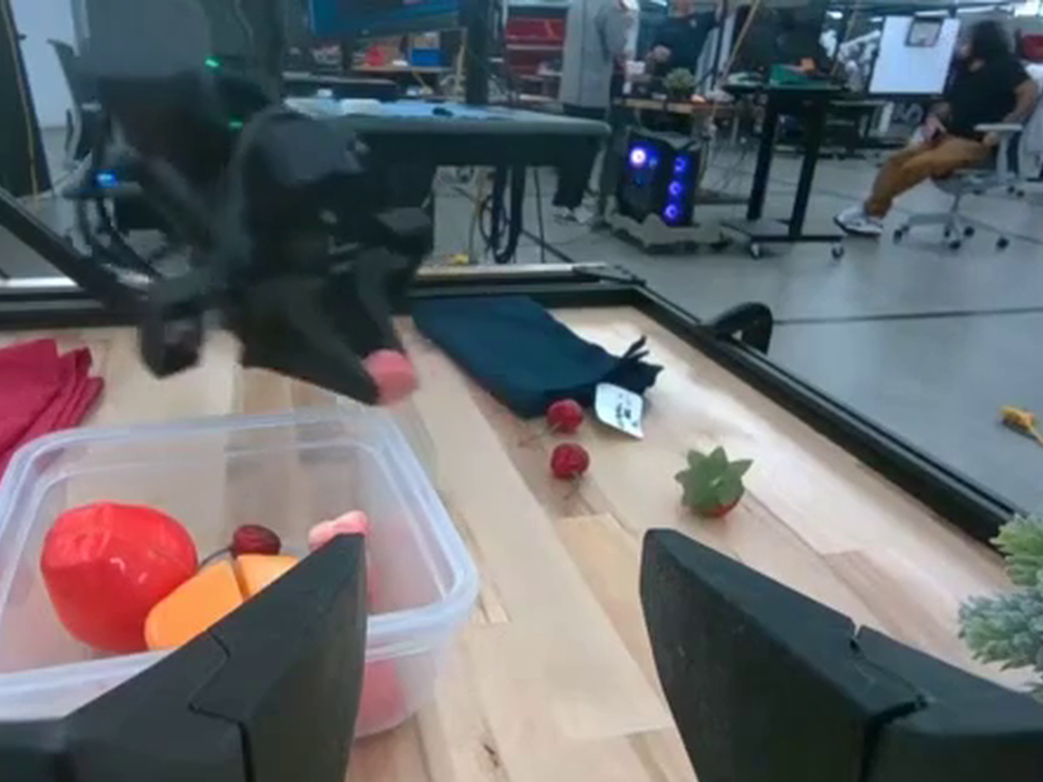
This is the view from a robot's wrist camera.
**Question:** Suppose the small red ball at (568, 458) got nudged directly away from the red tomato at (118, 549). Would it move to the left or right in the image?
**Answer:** right

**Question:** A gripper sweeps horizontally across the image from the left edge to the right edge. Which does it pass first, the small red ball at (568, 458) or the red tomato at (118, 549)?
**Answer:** the red tomato

